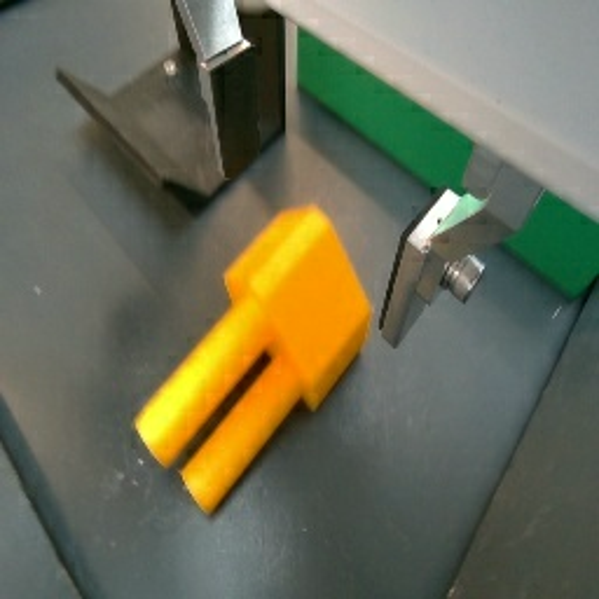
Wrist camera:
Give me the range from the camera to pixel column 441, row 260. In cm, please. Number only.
10.8
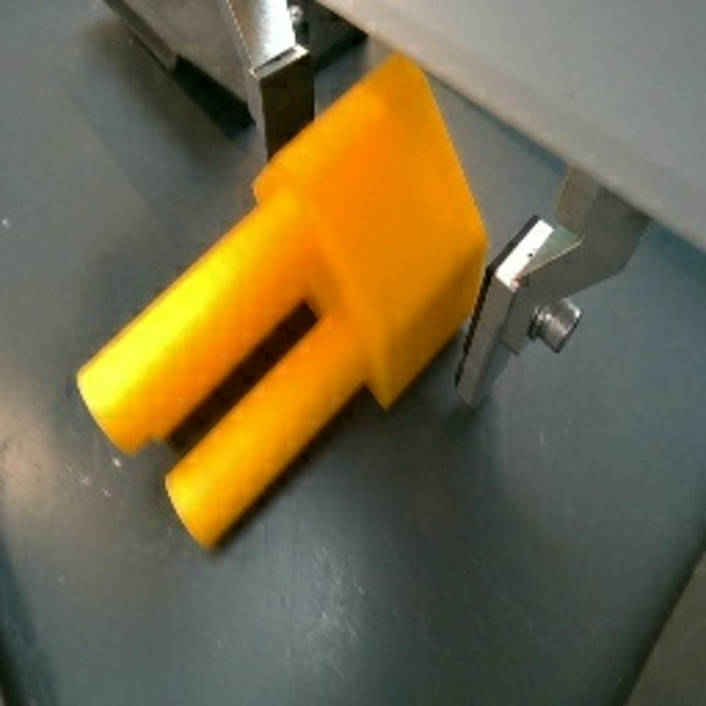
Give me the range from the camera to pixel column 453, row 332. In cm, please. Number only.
14.1
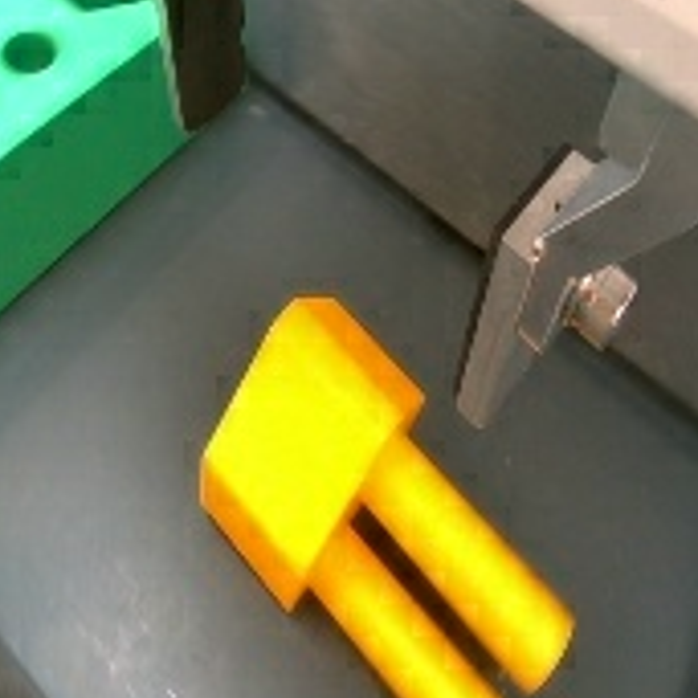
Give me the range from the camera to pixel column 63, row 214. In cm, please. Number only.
24.5
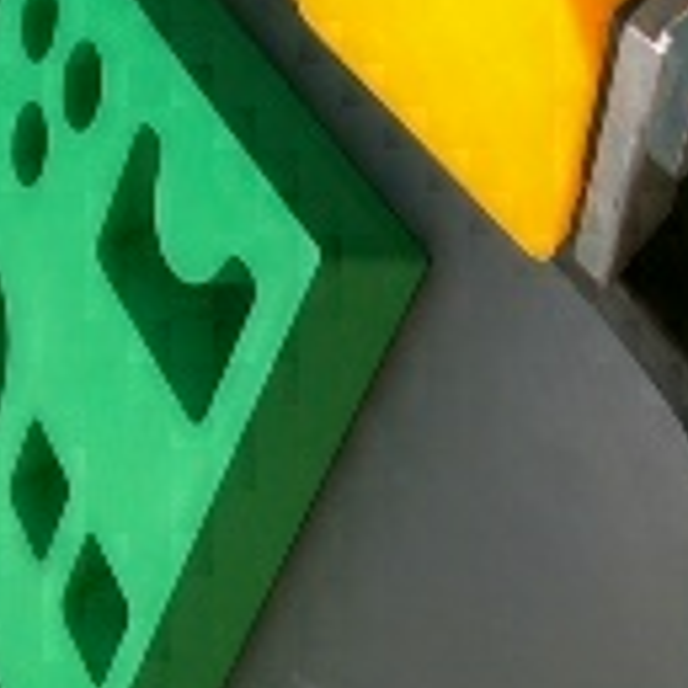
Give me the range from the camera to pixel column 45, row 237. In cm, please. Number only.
28.1
